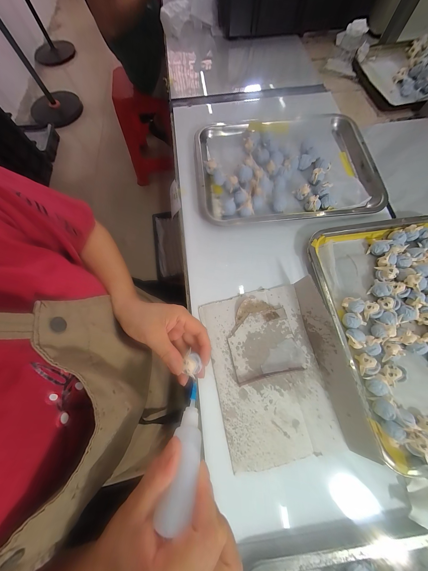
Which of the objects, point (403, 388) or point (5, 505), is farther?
point (403, 388)

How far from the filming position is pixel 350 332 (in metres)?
0.285

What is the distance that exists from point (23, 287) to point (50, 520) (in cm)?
19.6

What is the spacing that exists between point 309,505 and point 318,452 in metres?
0.066

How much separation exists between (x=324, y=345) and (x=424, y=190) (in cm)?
42.8

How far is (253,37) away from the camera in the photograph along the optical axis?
70.3 centimetres

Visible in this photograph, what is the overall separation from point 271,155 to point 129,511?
0.547 meters

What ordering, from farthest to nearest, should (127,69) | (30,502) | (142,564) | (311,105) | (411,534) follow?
(127,69) > (311,105) > (411,534) > (30,502) > (142,564)

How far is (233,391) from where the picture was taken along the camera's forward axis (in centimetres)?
27.8

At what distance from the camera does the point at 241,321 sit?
30.7 cm

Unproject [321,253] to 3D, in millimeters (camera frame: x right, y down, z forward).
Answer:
(193, -57, 342)

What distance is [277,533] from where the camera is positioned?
23.2 centimetres

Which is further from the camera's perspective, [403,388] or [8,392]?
[403,388]

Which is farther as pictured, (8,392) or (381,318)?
(381,318)

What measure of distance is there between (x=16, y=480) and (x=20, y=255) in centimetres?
17.8

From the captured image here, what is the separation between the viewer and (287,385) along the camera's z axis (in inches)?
11.02

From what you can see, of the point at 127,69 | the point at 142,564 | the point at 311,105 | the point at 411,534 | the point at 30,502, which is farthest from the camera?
the point at 127,69

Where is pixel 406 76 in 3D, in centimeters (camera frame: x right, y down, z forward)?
(48.7, -53.1, 48.3)

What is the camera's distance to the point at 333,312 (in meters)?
0.294

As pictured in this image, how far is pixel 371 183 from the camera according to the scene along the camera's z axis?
14.71 inches

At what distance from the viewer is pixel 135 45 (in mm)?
721

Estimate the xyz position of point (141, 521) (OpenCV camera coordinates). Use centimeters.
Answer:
(-5.3, 17.5, 14.1)

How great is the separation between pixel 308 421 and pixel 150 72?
124.0cm
